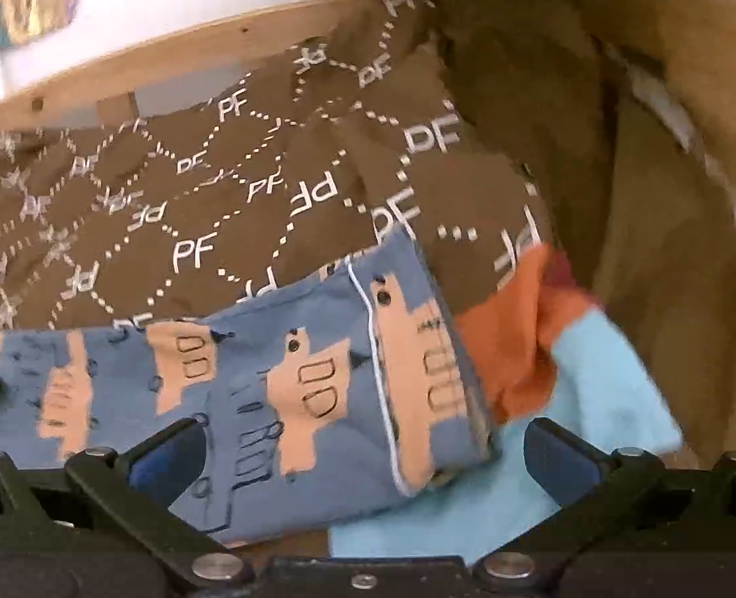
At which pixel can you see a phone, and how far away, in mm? The camera can't see the phone from here.
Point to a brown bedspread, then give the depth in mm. 253,190, 357 millimetres
